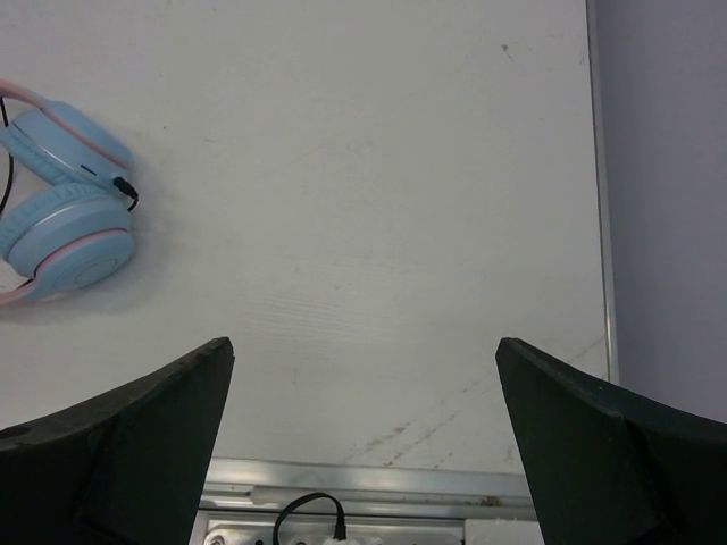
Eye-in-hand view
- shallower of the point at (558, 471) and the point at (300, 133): The point at (558, 471)
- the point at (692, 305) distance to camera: 0.406 m
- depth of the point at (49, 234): 0.287 m
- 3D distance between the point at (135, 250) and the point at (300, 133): 0.184 m
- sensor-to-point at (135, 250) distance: 0.375 m
